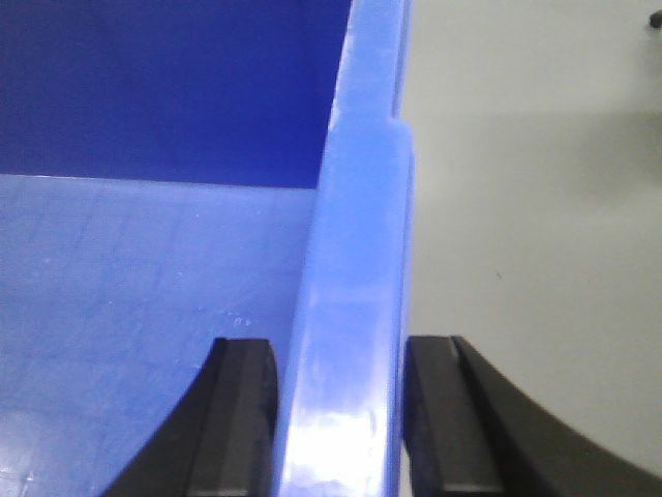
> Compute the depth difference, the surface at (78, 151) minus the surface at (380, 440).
8.6 in
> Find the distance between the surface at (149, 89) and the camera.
10.4 in
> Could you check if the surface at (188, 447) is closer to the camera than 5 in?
yes
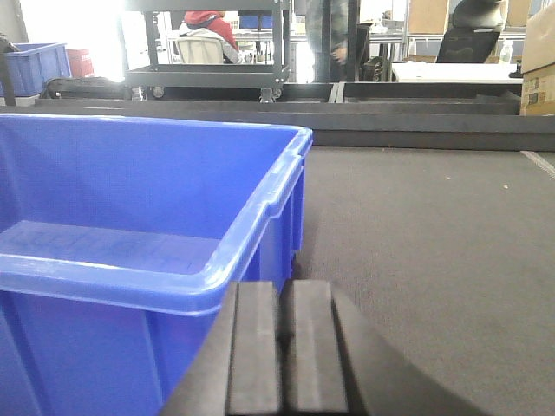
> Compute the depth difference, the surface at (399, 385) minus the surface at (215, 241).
-20.7 in
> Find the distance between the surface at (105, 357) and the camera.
10.9 in
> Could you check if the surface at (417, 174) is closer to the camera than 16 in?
no
